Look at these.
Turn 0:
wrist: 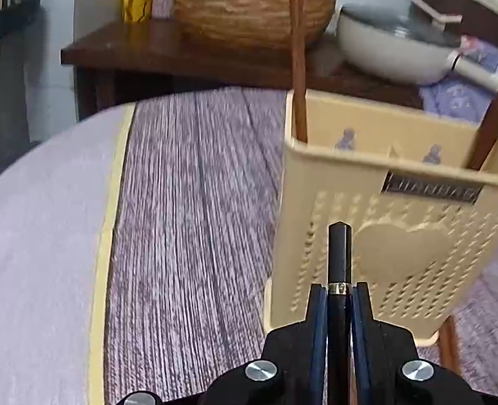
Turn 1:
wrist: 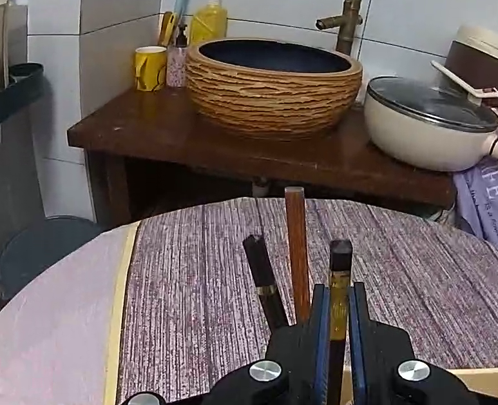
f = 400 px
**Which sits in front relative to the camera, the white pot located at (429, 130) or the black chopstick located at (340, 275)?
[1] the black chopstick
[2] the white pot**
[1] the black chopstick

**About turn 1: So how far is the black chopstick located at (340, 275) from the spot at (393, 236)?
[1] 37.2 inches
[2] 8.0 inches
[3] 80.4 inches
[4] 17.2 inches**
[4] 17.2 inches

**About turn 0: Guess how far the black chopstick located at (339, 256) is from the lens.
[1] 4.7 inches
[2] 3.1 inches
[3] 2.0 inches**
[1] 4.7 inches

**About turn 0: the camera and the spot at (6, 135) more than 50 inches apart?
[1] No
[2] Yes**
[1] No

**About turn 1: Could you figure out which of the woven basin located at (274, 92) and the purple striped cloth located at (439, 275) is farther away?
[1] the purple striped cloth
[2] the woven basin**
[2] the woven basin

